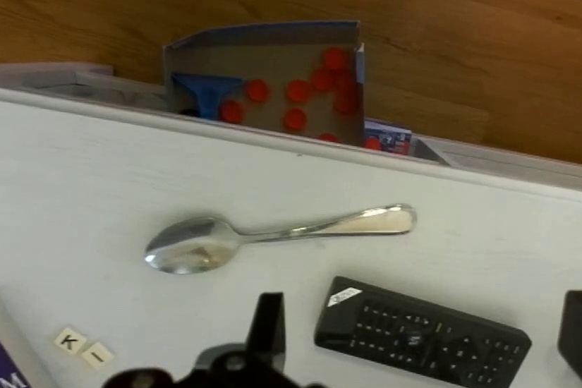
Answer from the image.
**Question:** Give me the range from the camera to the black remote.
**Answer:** Roughly 39 centimetres from the viewpoint.

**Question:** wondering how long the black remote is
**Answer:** My estimate is 16 centimetres.

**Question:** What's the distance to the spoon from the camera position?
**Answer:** It's about 36 centimetres away.

